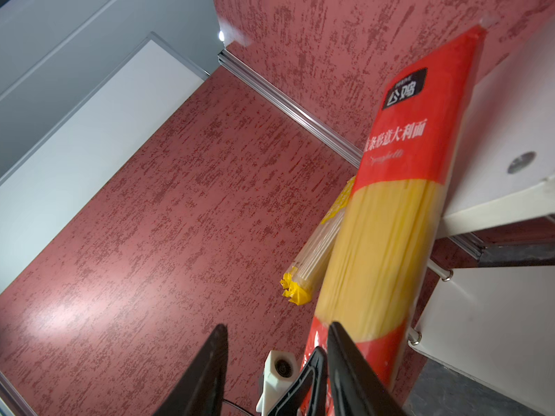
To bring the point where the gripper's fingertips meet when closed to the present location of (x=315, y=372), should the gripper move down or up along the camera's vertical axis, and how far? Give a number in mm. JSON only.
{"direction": "down", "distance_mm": 67}

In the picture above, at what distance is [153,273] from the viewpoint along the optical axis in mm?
641

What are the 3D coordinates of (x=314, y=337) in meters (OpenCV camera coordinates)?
(0.031, 0.100, 0.198)

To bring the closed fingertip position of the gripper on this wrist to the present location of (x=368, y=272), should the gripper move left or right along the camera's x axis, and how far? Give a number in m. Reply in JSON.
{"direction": "right", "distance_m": 0.064}

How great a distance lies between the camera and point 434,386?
0.500 meters

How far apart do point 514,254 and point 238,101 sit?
811mm

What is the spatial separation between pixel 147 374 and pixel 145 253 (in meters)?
0.282

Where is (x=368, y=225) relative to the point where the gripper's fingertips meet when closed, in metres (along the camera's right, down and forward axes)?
(0.068, -0.037, 0.077)

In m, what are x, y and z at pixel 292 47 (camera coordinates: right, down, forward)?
(0.035, -0.361, 0.553)

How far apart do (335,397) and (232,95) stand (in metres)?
0.805

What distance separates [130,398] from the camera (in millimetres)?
582

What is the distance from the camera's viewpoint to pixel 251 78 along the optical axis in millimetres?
748

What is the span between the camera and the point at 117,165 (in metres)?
0.709

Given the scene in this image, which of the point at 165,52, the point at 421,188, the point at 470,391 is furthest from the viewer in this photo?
the point at 165,52

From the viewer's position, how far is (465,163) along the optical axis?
0.538 feet

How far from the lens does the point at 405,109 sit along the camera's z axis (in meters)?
0.176

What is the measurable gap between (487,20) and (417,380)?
2.104 ft

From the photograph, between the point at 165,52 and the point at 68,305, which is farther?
the point at 165,52

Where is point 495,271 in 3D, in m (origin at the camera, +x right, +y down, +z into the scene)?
(0.417, 0.114, 0.457)

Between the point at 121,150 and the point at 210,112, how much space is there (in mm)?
296

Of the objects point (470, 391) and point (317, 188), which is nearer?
point (470, 391)

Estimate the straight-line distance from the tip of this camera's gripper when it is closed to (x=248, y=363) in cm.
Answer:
60.5

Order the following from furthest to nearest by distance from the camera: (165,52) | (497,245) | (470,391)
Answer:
(165,52)
(497,245)
(470,391)

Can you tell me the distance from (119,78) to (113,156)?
26.5 centimetres

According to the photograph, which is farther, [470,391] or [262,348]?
[262,348]

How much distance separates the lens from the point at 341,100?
589mm

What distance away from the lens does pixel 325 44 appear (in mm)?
488
